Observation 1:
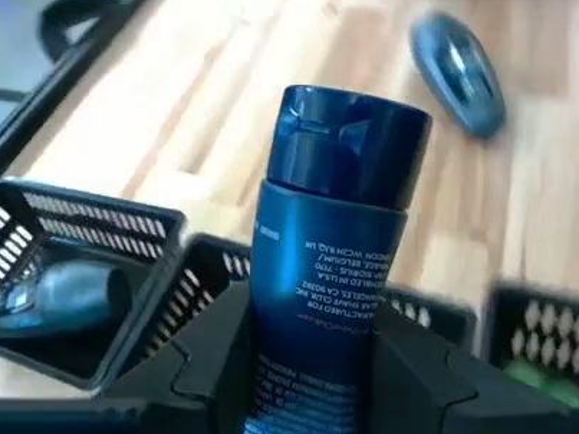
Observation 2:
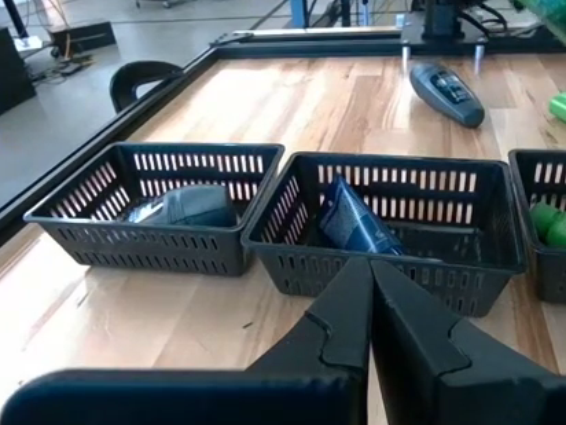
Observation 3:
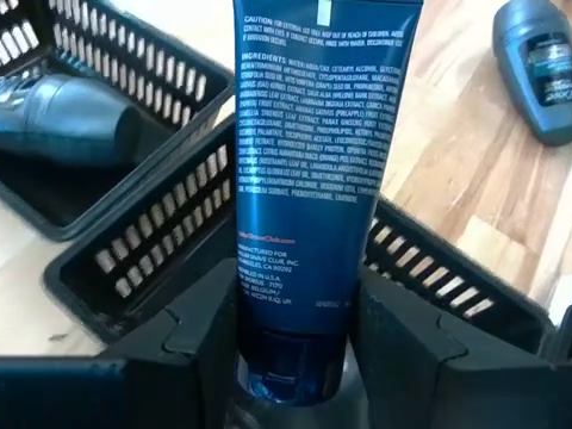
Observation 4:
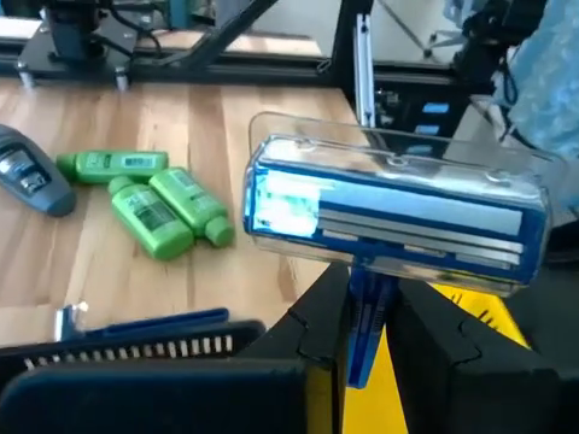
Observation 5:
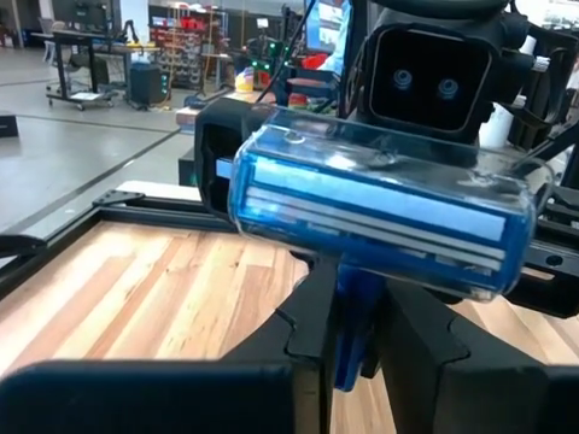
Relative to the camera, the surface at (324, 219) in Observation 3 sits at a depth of 9.0 cm.
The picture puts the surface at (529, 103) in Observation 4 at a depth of 215.7 cm.
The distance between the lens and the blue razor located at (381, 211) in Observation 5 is 7.3 cm.
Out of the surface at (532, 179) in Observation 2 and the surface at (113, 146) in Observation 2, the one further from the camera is the surface at (113, 146) in Observation 2.
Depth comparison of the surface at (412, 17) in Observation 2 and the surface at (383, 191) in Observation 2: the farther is the surface at (412, 17) in Observation 2.
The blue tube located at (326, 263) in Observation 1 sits 8.1 cm from the camera.
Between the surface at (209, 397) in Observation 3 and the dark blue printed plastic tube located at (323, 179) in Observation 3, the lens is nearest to the surface at (209, 397) in Observation 3.
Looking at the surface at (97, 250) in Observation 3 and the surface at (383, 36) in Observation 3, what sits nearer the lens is the surface at (383, 36) in Observation 3.
